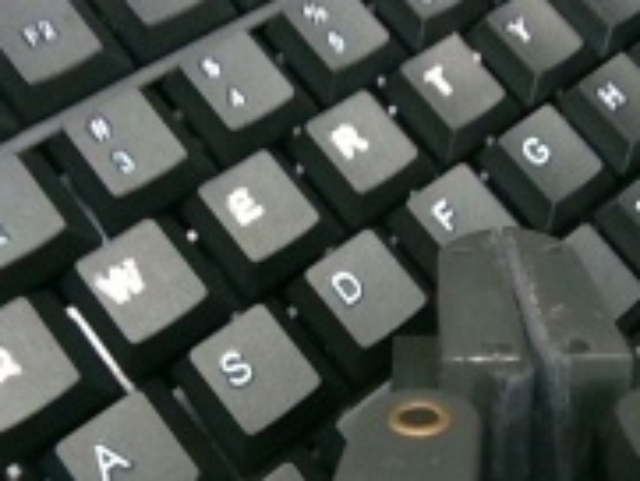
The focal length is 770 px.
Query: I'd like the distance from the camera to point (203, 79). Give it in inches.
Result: Roughly 4.7 in
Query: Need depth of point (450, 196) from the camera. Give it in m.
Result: Roughly 0.115 m
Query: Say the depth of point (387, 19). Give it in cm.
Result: Roughly 13.1 cm
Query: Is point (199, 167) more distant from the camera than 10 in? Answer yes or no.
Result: No
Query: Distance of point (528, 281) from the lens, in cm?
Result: Roughly 8.5 cm
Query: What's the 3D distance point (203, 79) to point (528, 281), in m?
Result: Roughly 0.061 m
